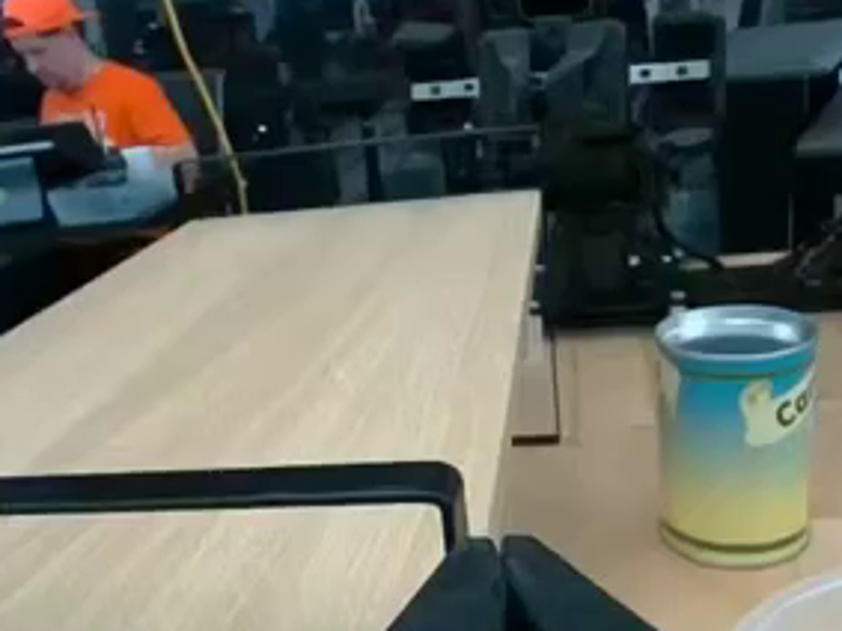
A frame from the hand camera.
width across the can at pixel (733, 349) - 6 cm
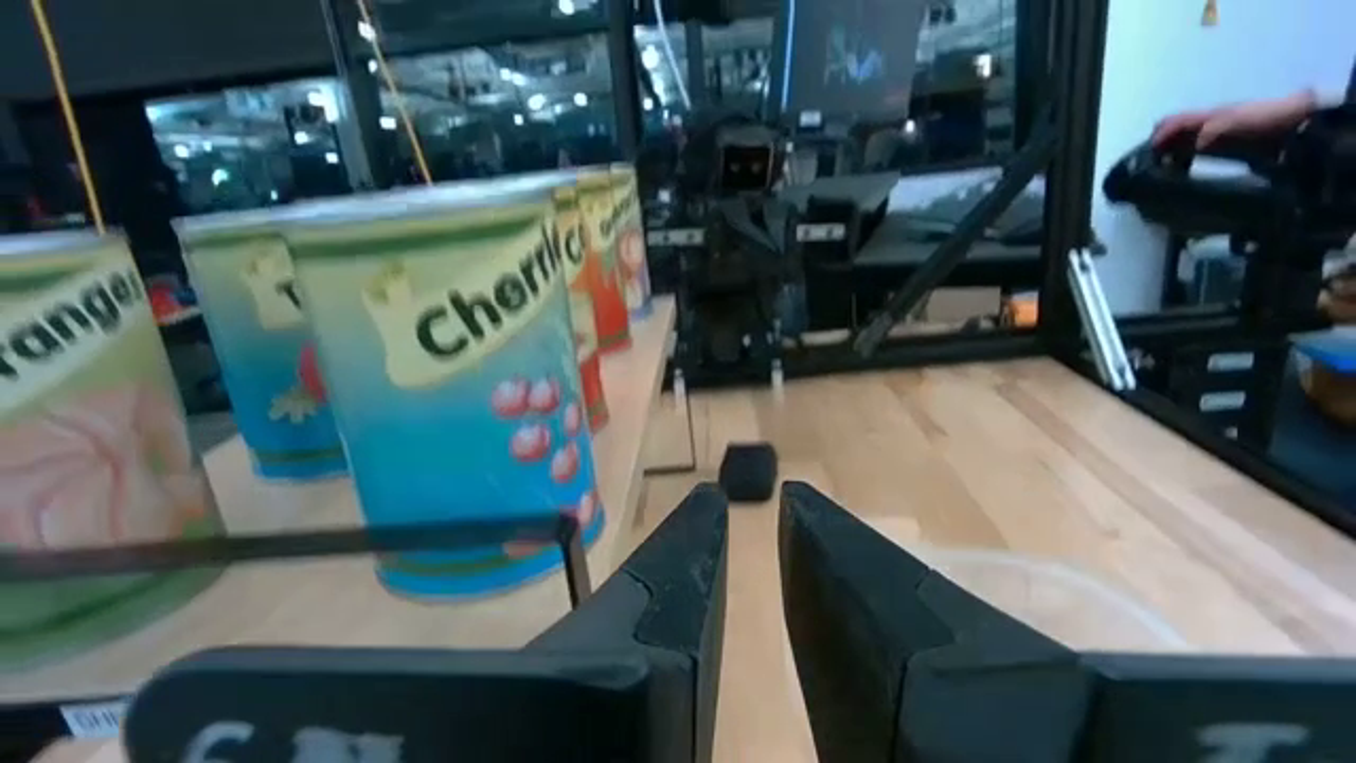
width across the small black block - 4 cm
